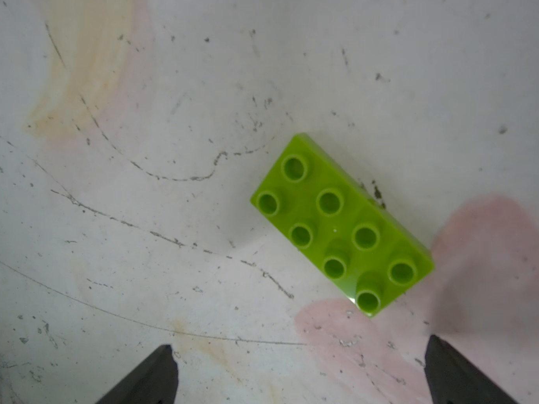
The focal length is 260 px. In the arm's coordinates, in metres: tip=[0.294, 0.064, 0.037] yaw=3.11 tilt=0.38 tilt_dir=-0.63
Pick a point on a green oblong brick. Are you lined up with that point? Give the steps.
Green oblong brick: at (342, 226)
Going straight down, the gripper lands at: (319, 313)
Gap right in the picture ≈ 0.011 m
Gap up in the picture ≈ 0.044 m
Picture right, in the arm's axes = (cos(yaw), sin(yaw)) = (cos(3.11), sin(3.11)) = (-1.000, 0.032)
Picture up, in the arm's axes = (-sin(yaw), cos(yaw)) = (-0.032, -1.000)
Move = gap right · picture right + gap up · picture up = 0.011 · (-1.000, 0.032) + 0.044 · (-0.032, -1.000) = (-0.012, -0.044) m
Target = tip + move = (0.294, 0.064) + (-0.012, -0.044) = (0.282, 0.020) m
Length of the move = √((-0.012)² + (-0.044)²) = 0.046 m
Lined up (within 0.02 m)? 0.046 ≥ 0.02, so no
